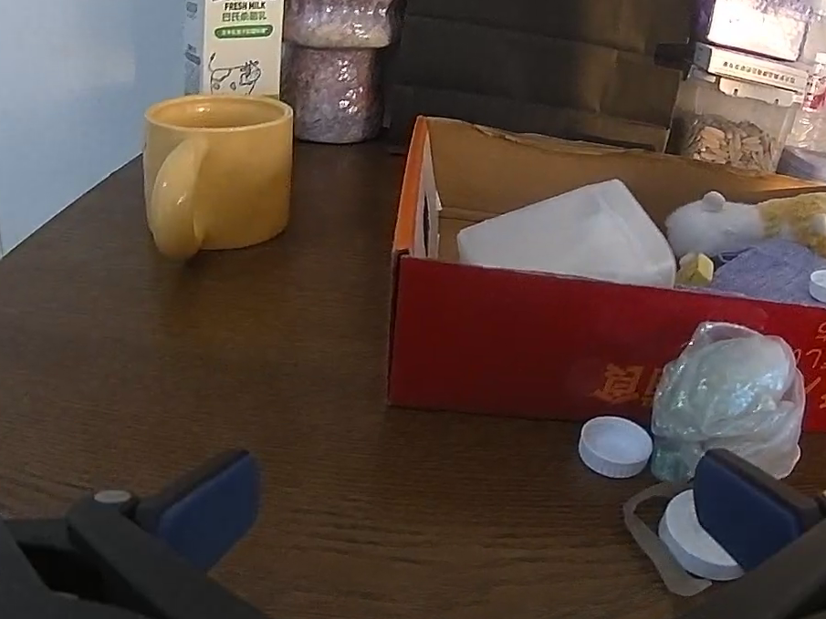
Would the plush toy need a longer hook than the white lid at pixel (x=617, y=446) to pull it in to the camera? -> yes
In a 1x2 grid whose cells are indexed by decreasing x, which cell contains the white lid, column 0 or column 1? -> column 0
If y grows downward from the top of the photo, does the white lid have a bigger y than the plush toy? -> yes
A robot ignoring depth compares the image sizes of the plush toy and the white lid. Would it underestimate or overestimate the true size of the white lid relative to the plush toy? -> overestimate
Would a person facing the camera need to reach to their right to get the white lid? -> no
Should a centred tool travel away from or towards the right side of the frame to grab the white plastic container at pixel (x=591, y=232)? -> towards
